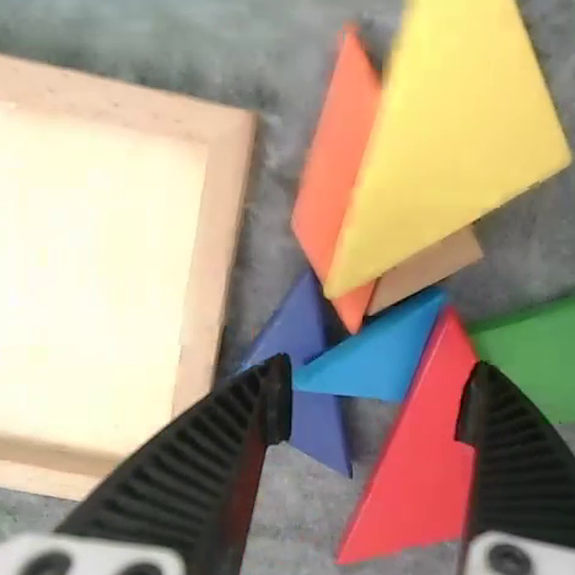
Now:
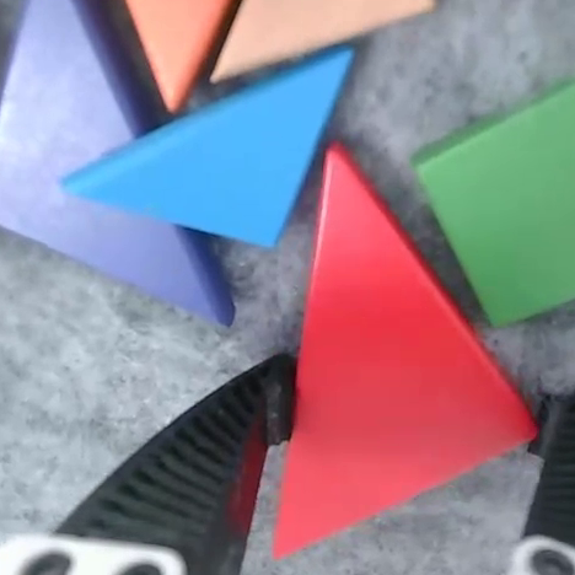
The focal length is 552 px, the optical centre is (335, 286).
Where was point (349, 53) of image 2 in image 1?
[441, 285]
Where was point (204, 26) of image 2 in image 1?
[363, 291]
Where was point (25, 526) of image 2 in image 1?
out of view
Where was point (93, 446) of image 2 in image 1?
[299, 544]
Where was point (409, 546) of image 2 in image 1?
out of view
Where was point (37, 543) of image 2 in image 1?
on the gripper
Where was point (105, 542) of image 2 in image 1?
on the gripper
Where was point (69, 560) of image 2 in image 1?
on the gripper
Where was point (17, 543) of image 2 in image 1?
on the gripper
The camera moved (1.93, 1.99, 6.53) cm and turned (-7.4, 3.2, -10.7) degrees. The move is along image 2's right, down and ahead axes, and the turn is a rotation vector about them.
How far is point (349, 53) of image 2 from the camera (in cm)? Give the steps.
Match in image 1: (441, 285)
Lens distortion: small
With the camera's turn undone = (441, 285) rotated by (7.4, -3.2, 10.7) degrees = (415, 231)
Parallax in y = 231 - 53 = 178 px
Pixels from centre = 231 - 286 = -55 px
Depth = (focal length * move down - pixels from centre * move ahead) / parallax = (552 * 1.99 - (-55) * 6.53) / 178 = (1098.48 - (-359.15)) / 178 = 1457.63 / 178 = 8.2 cm
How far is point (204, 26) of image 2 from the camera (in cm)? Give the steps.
Match in image 1: (363, 291)
Lens distortion: small
With the camera's turn undone = (363, 291) rotated by (7.4, -3.2, 10.7) degrees = (338, 222)
Parallax in y = 222 - 26 = 196 px
Pixels from centre = 222 - 286 = -64 px
Depth = (focal length * move down - pixels from centre * move ahead) / parallax = (552 * 1.99 - (-64) * 6.53) / 196 = (1098.48 - (-417.92)) / 196 = 1516.4 / 196 = 7.7 cm
